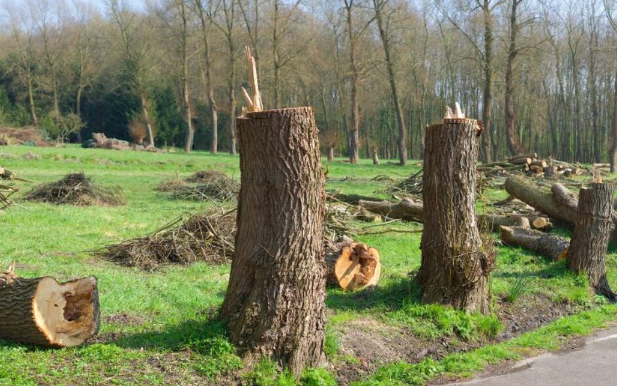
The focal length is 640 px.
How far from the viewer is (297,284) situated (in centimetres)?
585

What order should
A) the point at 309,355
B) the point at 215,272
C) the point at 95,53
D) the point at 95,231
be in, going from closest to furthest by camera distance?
1. the point at 309,355
2. the point at 215,272
3. the point at 95,231
4. the point at 95,53

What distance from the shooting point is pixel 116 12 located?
5070 cm

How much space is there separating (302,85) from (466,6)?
15164 millimetres

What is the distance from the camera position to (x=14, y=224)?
40.1 feet

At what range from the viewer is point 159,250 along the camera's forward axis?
988 cm

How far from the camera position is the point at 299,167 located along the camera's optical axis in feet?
19.2

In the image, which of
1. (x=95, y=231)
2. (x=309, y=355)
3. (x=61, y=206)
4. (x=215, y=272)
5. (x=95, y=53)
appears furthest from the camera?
(x=95, y=53)

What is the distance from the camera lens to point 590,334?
7847 millimetres

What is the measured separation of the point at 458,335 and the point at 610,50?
31.6 meters

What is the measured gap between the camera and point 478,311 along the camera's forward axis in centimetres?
780

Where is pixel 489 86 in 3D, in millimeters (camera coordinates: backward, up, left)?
(-34430, 5684, -9708)

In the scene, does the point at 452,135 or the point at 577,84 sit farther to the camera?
the point at 577,84

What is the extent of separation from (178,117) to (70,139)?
9.72m

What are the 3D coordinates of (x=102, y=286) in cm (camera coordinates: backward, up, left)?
(-778, -114, 250)

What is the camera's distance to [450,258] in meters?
7.63

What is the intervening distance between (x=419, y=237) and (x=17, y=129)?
40708 millimetres

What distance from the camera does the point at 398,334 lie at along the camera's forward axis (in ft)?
23.1

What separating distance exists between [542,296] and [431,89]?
1999 inches

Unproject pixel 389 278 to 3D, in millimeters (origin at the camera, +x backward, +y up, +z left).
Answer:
(-9343, -1243, -1186)

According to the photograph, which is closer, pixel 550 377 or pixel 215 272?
pixel 550 377

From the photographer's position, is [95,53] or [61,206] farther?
[95,53]

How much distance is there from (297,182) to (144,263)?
4.37 metres
